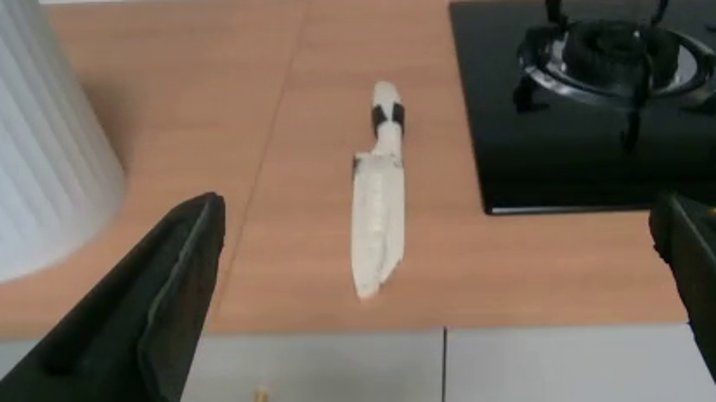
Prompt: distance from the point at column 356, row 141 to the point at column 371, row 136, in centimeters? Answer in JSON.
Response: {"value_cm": 1.5}

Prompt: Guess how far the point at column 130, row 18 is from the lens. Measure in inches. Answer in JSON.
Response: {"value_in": 28.0}

